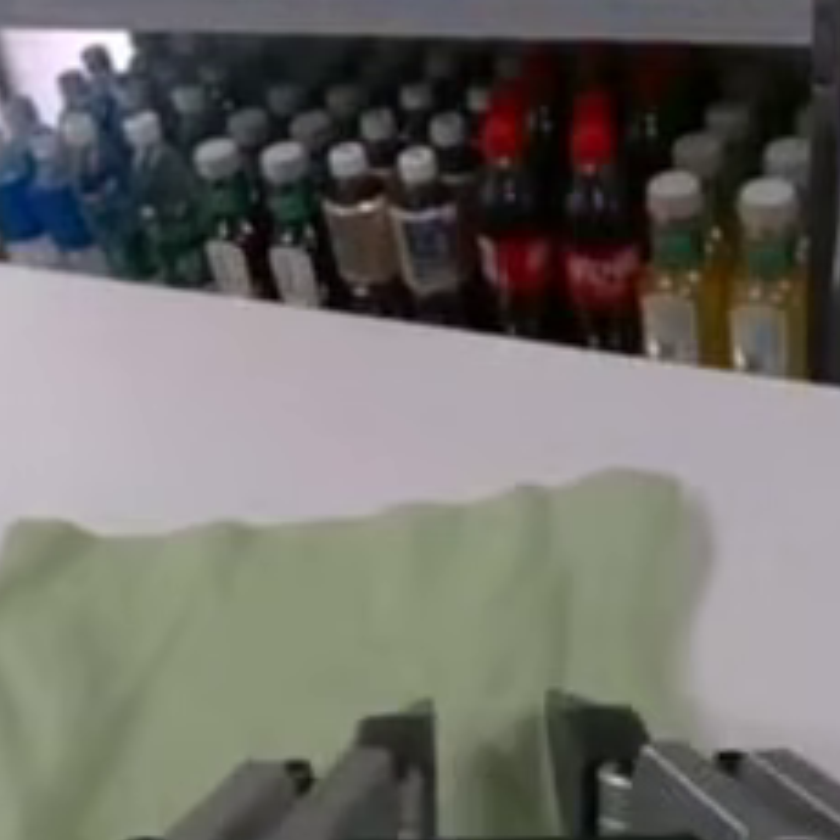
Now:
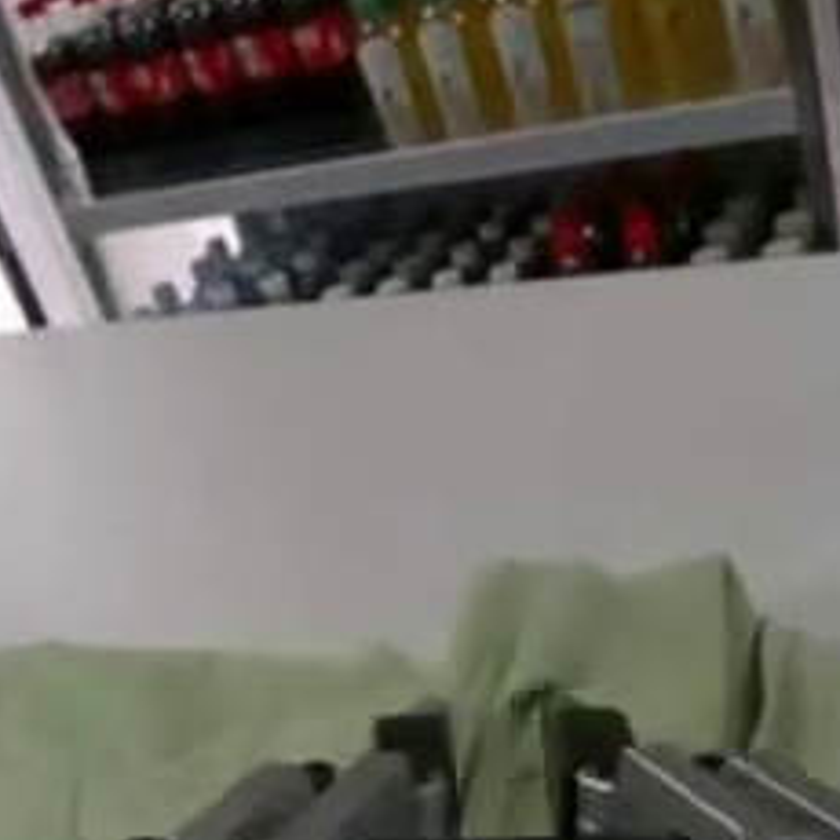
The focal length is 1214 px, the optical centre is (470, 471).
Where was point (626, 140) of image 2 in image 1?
[595, 19]
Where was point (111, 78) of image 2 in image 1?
out of view
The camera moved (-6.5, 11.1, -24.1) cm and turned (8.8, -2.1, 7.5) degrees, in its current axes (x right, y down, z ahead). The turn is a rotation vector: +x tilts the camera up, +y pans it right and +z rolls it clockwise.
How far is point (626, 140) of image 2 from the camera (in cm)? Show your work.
Match in image 1: (595, 19)
Lens distortion: small
Without the rotation = (595, 19) rotated by (-8.8, 2.1, -7.5) degrees = (588, 205)
Parallax in y = 205 - 140 = 65 px
Pixels from centre = 205 - 471 = -266 px
Depth = (focal length · move down - pixels from centre · move ahead) / parallax = (1214 · 11.1 - (-266) · (-24.1)) / 65 = (13475.4 - 6410.6) / 65 = 7064.8 / 65 = 108.7 cm
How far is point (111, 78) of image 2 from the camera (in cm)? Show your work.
Match in image 1: out of view, so can't triangulate
Estimated depth ≈ 133.5 cm
